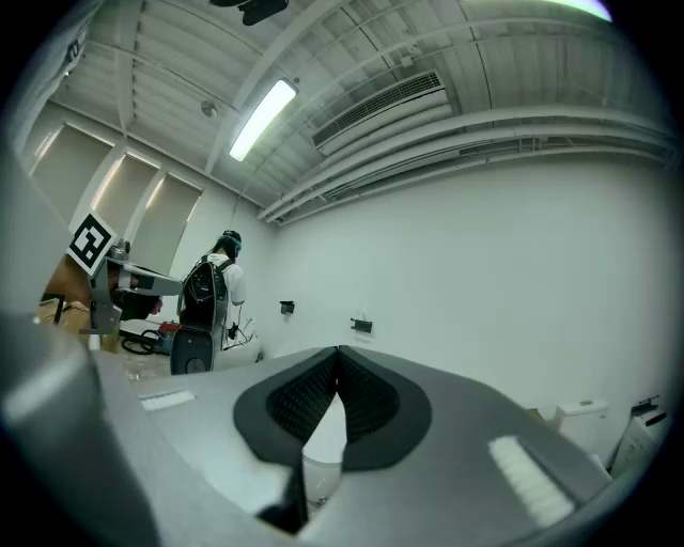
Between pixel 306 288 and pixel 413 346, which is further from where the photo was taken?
pixel 306 288

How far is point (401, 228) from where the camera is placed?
1.574 metres

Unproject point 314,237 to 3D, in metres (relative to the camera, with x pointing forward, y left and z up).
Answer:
(2.442, 0.404, 0.500)

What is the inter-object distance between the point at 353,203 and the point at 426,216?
3.492ft

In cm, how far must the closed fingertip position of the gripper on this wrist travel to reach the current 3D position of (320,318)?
187.9

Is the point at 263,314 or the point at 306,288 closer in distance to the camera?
the point at 306,288

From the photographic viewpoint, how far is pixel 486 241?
1027 millimetres

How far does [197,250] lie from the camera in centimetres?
217.8

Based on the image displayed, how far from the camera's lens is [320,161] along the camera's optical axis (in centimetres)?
203.9

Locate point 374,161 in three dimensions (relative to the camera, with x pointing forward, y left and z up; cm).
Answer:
(155.1, -36.6, 118.1)

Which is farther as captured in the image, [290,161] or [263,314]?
[263,314]

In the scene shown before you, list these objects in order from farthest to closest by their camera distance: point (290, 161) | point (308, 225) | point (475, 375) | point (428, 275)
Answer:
1. point (308, 225)
2. point (290, 161)
3. point (428, 275)
4. point (475, 375)

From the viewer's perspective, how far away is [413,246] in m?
1.441

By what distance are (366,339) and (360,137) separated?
2065mm

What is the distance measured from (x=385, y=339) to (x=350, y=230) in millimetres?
1343

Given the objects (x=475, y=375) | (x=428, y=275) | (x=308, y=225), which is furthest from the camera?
(x=308, y=225)

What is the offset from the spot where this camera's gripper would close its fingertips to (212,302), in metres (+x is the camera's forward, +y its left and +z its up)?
(0.698, 0.761, -0.143)

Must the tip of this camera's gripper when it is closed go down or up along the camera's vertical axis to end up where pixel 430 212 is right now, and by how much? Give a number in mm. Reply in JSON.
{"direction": "up", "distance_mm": 622}

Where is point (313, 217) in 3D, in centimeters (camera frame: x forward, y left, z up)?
(265.8, 46.5, 89.9)

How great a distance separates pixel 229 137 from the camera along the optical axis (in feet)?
5.348

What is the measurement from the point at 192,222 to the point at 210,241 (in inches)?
18.18

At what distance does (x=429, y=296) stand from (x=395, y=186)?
1.348 m

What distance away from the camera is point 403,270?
143.4cm

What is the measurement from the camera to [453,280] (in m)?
1.137

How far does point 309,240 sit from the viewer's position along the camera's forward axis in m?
2.503

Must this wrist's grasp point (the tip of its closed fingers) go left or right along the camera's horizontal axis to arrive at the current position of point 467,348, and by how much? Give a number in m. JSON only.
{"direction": "right", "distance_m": 0.927}

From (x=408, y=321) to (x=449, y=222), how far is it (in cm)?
94.9
